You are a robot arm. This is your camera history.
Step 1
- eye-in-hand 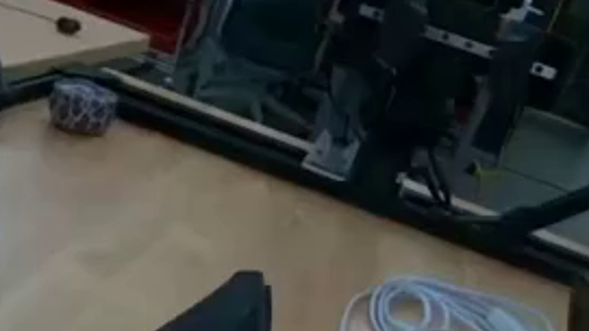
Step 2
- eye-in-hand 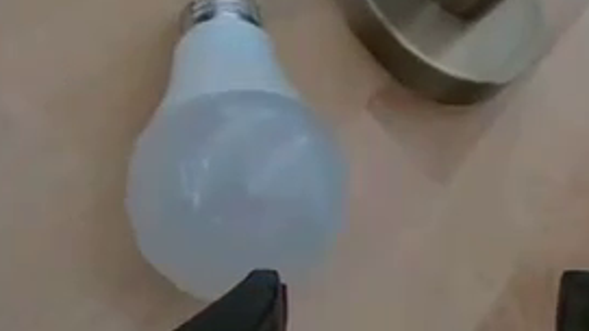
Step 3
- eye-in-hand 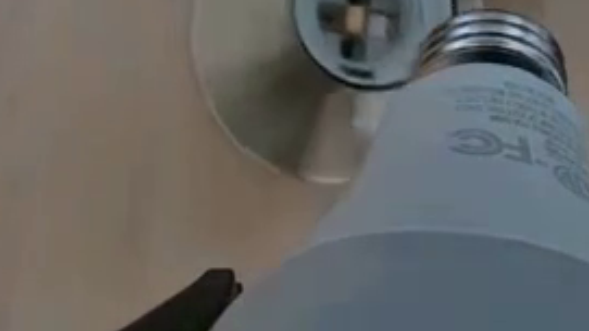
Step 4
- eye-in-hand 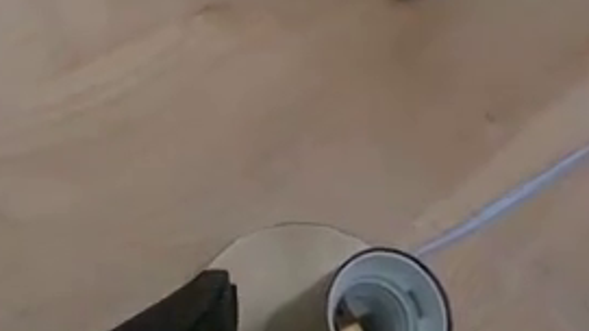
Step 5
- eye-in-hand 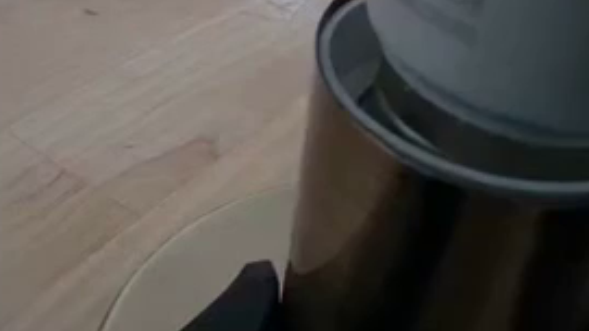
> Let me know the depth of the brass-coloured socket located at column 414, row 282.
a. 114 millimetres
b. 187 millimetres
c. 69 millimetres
c.
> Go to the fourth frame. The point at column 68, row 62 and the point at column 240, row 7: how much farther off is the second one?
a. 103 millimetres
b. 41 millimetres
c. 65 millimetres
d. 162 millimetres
b.
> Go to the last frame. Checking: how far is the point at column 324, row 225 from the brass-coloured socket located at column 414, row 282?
11 millimetres
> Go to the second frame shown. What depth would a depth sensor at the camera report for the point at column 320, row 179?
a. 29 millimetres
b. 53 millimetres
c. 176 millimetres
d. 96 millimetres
c.
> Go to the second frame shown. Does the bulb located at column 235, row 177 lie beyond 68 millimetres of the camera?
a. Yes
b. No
a.
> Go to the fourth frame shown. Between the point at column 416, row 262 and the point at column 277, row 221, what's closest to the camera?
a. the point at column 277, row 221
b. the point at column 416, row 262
b.
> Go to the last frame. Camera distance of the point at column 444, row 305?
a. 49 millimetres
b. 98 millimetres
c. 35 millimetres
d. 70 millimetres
d.
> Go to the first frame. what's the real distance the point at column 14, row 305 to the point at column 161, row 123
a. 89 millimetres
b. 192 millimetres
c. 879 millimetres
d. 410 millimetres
d.
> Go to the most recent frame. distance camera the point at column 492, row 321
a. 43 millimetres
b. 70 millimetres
b.
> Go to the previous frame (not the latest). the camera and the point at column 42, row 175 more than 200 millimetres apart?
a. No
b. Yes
b.
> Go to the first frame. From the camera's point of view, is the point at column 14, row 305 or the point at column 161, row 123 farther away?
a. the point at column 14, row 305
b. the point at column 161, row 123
b.
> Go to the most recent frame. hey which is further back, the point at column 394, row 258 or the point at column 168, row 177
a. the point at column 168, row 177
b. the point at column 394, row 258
a.
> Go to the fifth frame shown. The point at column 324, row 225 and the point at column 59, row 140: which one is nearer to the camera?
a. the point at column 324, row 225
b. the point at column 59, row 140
a.
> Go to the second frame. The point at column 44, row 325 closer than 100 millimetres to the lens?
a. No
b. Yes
a.
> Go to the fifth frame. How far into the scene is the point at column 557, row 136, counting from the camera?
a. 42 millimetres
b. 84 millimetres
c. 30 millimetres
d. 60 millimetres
d.
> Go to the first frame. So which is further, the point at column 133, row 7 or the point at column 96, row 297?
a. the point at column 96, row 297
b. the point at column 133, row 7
b.
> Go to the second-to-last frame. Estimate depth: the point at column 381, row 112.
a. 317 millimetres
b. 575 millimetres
a.
